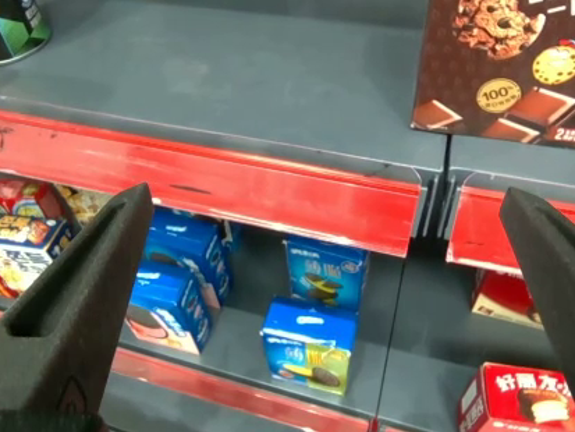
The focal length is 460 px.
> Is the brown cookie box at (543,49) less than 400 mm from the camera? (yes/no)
Yes
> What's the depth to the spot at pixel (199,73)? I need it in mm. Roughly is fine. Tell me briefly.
Close to 300 mm.
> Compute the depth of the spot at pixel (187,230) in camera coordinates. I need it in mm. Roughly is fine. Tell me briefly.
Looks like 550 mm.
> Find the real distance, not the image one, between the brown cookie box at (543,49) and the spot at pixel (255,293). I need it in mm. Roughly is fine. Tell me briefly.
They're about 493 mm apart.
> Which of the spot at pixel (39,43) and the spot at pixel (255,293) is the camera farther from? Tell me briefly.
The spot at pixel (255,293) lies farther out.
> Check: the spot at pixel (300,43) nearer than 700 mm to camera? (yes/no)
Yes
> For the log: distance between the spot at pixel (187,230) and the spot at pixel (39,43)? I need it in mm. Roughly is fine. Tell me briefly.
My estimate is 267 mm.
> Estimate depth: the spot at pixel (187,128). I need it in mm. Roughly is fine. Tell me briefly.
I'd estimate 265 mm.
